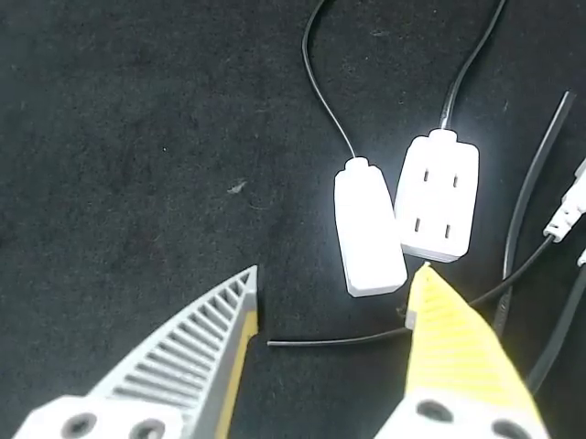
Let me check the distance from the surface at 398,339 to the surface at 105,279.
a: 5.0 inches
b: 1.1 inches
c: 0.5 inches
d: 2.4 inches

a

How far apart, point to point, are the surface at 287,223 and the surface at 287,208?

0.3 inches

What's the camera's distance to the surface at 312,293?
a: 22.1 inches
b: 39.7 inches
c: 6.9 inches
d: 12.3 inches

c

